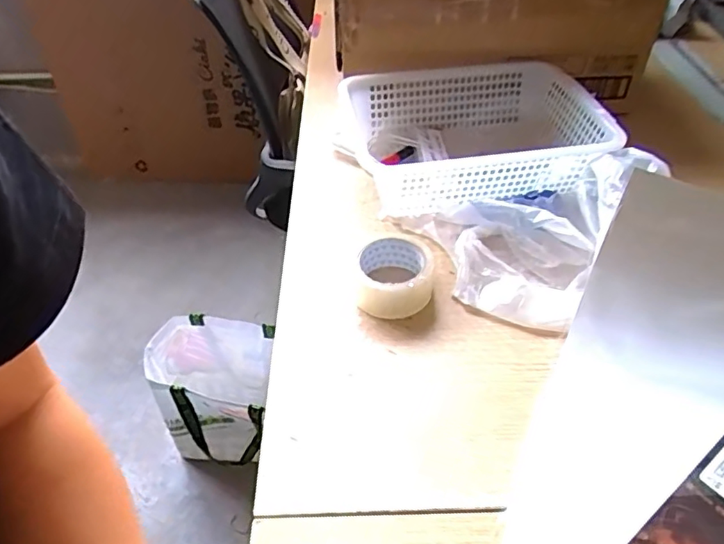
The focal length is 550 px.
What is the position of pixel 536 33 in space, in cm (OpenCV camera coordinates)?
(27.1, -37.2, 86.0)

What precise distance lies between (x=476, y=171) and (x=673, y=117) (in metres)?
0.412

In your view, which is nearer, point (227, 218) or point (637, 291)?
point (637, 291)

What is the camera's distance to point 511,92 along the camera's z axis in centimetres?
91.0

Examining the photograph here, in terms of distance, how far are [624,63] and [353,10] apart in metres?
0.449

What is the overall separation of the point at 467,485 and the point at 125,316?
1.400 meters

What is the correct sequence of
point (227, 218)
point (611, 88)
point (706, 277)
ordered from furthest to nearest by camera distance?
1. point (227, 218)
2. point (611, 88)
3. point (706, 277)

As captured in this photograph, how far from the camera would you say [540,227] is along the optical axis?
0.690 meters

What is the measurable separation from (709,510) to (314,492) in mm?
339

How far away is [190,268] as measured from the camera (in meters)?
1.843

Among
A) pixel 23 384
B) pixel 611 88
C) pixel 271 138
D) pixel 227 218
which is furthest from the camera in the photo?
pixel 227 218

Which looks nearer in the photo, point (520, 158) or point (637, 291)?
point (637, 291)

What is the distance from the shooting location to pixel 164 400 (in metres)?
1.195

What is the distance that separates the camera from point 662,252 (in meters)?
0.613

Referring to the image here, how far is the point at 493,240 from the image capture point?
0.749 meters

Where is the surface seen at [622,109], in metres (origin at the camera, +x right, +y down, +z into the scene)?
(0.446, -0.278, 0.947)

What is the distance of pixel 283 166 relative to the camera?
3.743 ft

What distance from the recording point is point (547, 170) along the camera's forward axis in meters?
0.740

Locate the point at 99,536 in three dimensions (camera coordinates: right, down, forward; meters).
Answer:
(-0.137, 0.137, 0.287)

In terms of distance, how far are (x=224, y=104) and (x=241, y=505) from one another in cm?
152.2

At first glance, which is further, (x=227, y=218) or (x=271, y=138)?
(x=227, y=218)

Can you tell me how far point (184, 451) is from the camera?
1.347 metres

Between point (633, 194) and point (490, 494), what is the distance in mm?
364
